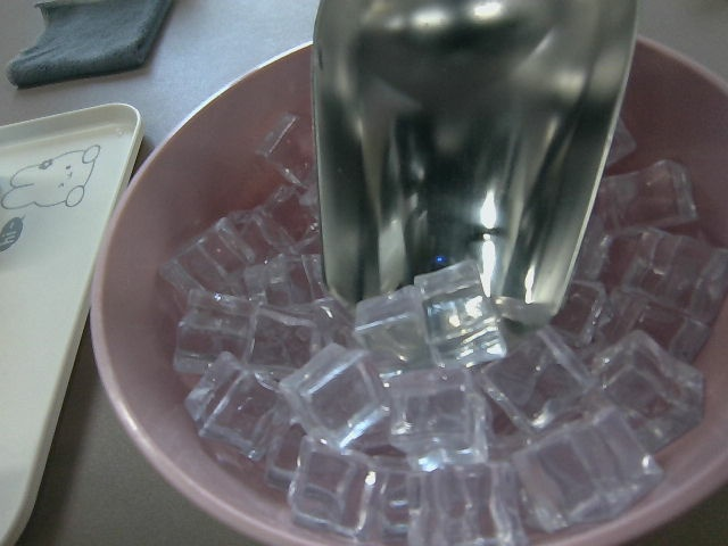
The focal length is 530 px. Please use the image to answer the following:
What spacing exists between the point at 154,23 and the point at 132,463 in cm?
39.5

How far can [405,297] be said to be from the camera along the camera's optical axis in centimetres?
15.6

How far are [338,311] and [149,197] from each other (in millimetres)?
85

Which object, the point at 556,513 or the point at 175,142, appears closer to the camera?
the point at 556,513

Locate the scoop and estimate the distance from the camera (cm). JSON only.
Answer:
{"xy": [465, 147], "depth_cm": 16.1}

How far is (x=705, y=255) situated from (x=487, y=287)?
0.225ft

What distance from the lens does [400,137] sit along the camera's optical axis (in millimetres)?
166

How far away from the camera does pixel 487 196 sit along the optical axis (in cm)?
16.2

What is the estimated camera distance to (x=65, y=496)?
0.225 meters

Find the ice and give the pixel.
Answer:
(433,398)

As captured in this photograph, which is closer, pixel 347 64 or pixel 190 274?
pixel 347 64

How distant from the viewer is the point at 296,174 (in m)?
0.229

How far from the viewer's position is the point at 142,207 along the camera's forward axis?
198mm

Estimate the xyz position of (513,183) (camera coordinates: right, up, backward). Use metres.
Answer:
(0.045, 0.028, -0.160)

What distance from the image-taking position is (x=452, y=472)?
0.435 ft

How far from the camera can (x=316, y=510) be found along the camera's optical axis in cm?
14.5

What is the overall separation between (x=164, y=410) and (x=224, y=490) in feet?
0.148

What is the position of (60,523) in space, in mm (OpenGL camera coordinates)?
(-126, -103, -218)

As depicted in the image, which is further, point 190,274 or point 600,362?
point 190,274
